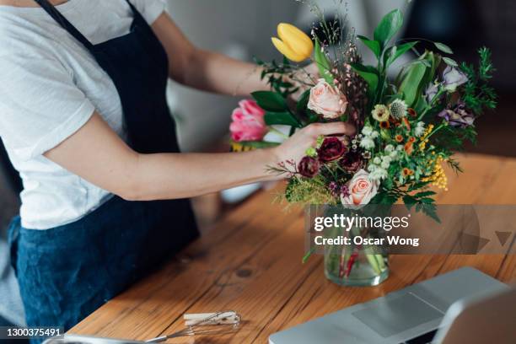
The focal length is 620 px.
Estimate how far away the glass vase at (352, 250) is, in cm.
130.1
